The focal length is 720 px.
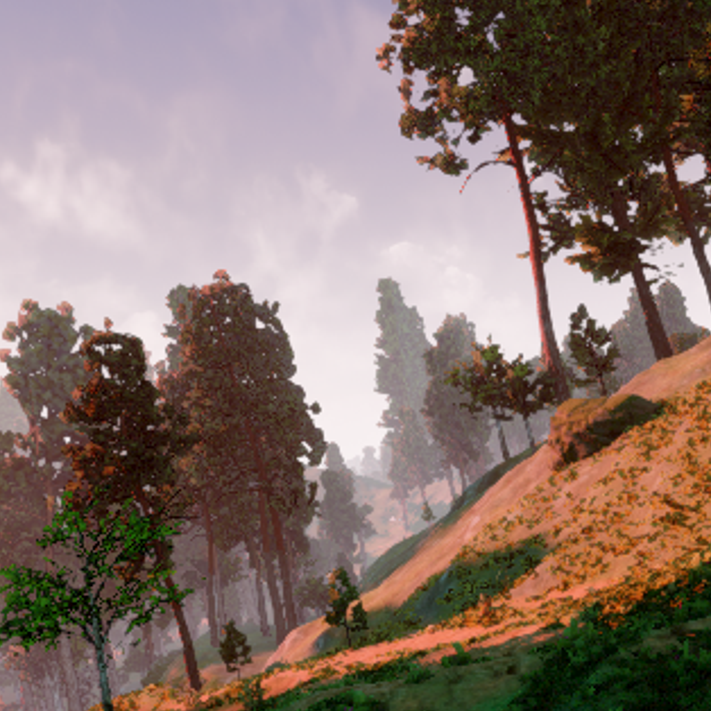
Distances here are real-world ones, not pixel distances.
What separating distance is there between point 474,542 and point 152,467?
19.1 m

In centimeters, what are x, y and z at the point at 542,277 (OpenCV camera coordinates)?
(1555, -621, 5836)

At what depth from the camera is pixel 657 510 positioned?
975 inches

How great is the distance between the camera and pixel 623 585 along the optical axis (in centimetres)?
1519

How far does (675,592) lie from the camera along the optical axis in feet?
41.0

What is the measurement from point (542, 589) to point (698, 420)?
10.5 m

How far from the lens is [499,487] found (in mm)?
46481

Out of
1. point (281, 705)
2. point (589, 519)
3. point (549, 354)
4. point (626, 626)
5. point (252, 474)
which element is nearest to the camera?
point (626, 626)

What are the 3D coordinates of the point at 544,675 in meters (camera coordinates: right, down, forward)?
(2.57, 4.33, 9.26)

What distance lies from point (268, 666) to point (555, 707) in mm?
40046

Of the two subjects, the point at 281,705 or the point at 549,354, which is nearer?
the point at 281,705

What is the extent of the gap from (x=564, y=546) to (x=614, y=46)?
41670 mm

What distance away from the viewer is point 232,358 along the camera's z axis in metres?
69.4

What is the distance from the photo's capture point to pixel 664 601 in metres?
12.5

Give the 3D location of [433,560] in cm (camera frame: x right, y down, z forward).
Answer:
(459, 1167, 3994)

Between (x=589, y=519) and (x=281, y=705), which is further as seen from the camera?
(x=589, y=519)

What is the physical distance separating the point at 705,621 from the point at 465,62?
182ft

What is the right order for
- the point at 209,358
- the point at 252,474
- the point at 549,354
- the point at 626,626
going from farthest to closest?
1. the point at 252,474
2. the point at 209,358
3. the point at 549,354
4. the point at 626,626

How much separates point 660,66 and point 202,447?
50416 millimetres

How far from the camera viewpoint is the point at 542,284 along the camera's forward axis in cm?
5829

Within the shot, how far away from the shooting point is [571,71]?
58485 mm

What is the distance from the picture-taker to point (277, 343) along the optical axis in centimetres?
7860
